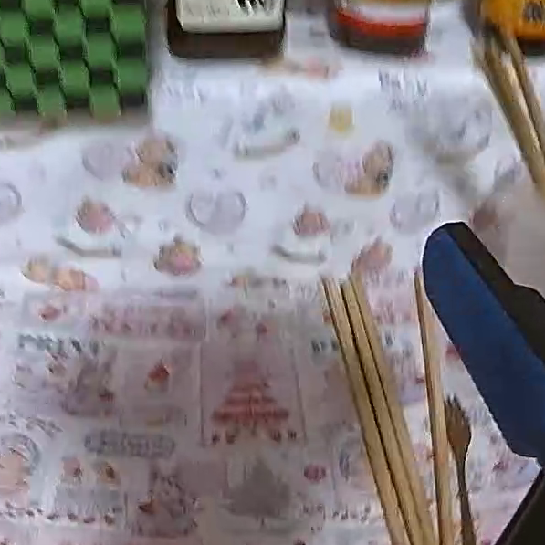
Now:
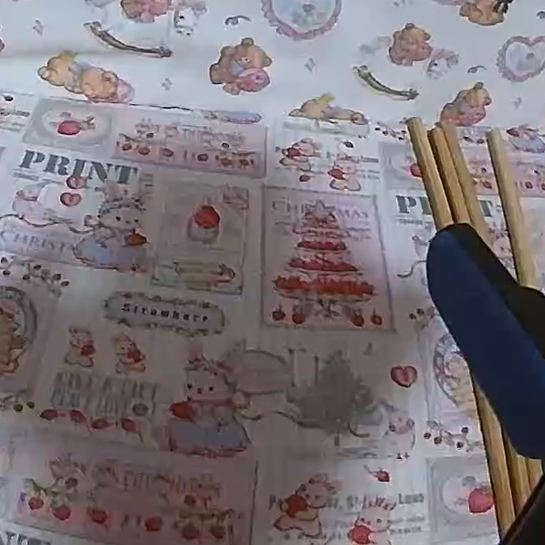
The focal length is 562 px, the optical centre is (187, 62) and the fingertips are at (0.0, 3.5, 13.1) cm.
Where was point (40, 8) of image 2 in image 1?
[17, 229]
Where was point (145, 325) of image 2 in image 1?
[117, 453]
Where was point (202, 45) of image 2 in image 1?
[144, 245]
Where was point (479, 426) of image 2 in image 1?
[380, 504]
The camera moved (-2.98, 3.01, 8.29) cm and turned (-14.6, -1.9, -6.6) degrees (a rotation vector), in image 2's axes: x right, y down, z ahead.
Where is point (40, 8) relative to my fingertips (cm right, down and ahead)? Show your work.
Match in image 1: (17, 229)
Lens distortion: too large to triangulate
Estimated depth ≈ 25.4 cm
Right of the camera ≈ -6.8 cm
Down from the camera ≈ -2.5 cm
Offset = (right, down, depth) − fingertips = (-6.8, -2.5, 25.4) − (0.0, 3.5, 13.1) = (-6.8, -6.0, 12.3) cm
Would the fingertips close on that exact spot? no
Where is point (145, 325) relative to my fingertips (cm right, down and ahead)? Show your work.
Match in image 1: (117, 453)
Lens distortion: too large to triangulate
Estimated depth ≈ 18.8 cm
Right of the camera ≈ -1.5 cm
Down from the camera ≈ 9.5 cm
Offset = (right, down, depth) − fingertips = (-1.5, 9.5, 18.8) − (0.0, 3.5, 13.1) = (-1.5, 6.0, 5.7) cm
Would the fingertips close on that exact spot? no
